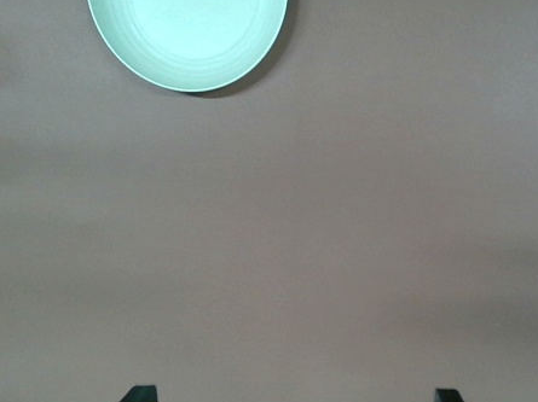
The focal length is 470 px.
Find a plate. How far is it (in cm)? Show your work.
Location: (187, 9)
Edges: (92, 14), (284, 14)
Size in the image = 284 − 92 = 192 px
True size ≈ 21.7 cm
Distance = focal length × true size / size in the image = 470 × 21.7 / 192 = 53.1 cm
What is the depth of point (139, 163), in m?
0.579
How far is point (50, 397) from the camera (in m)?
0.653
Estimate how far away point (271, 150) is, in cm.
56.8
